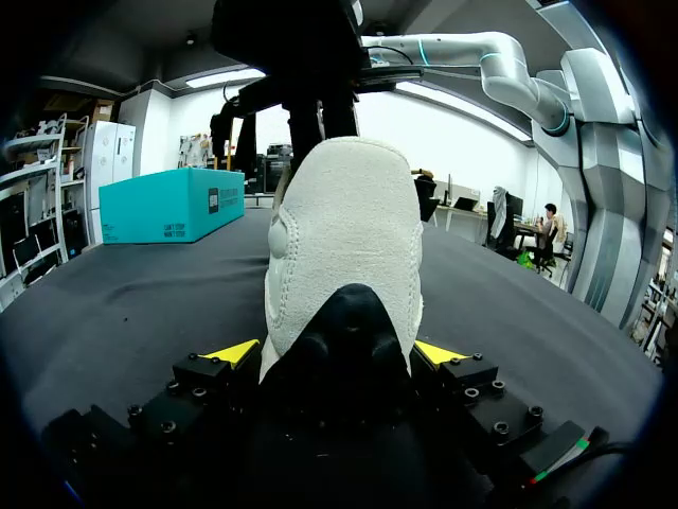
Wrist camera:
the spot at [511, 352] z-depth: 13 cm.
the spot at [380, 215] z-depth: 9 cm.
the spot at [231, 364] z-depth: 7 cm.
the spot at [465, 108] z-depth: 258 cm.
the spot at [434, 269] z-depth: 31 cm.
